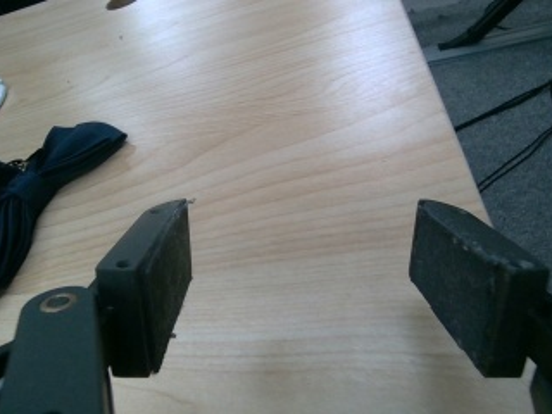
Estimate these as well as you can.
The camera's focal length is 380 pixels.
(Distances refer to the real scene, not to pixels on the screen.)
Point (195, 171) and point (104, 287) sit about 126 millimetres from each other.
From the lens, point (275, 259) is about 147 millimetres away.
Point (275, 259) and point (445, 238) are 76 millimetres apart.
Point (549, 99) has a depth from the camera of 1034 millimetres.
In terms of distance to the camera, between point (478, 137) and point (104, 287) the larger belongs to point (478, 137).
